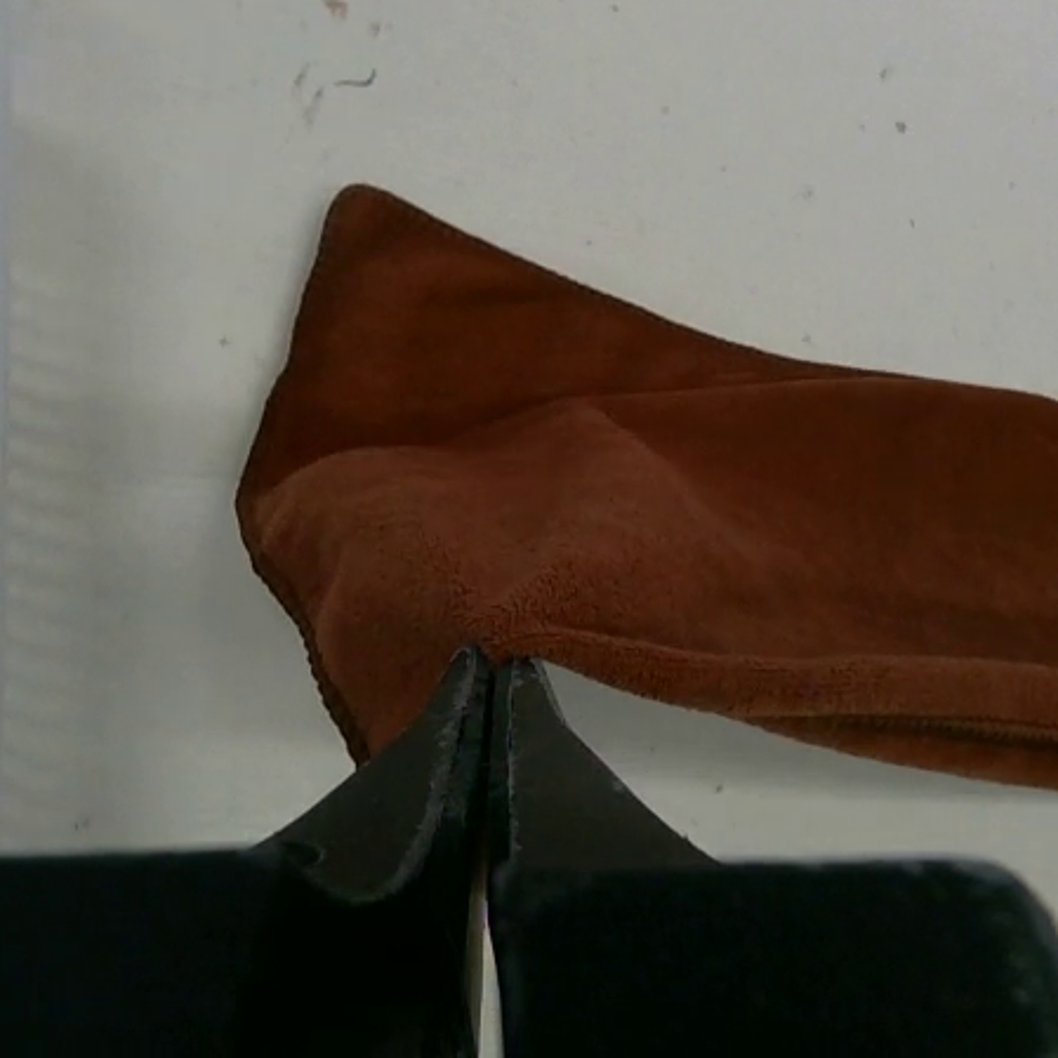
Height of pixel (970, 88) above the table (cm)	0.0
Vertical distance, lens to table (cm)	31.1
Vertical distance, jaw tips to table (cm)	16.9
